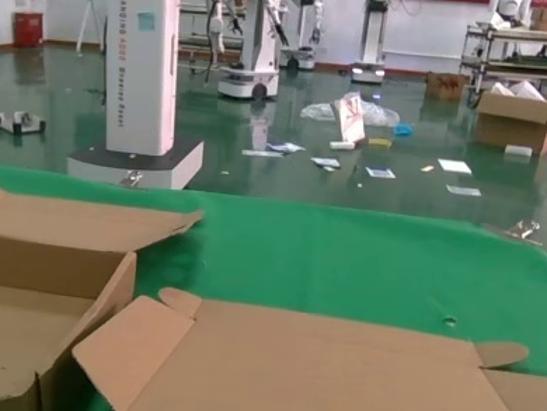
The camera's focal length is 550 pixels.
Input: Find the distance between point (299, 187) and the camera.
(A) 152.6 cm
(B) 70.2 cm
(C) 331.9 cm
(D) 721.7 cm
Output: C
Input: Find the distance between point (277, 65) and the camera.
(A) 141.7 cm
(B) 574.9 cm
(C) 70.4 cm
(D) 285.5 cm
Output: B
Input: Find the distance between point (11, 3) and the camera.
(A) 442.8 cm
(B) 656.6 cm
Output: B
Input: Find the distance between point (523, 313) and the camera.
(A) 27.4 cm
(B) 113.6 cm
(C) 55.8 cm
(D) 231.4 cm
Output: C
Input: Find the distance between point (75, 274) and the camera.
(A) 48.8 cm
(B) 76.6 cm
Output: A
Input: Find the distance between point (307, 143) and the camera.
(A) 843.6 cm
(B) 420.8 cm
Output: B
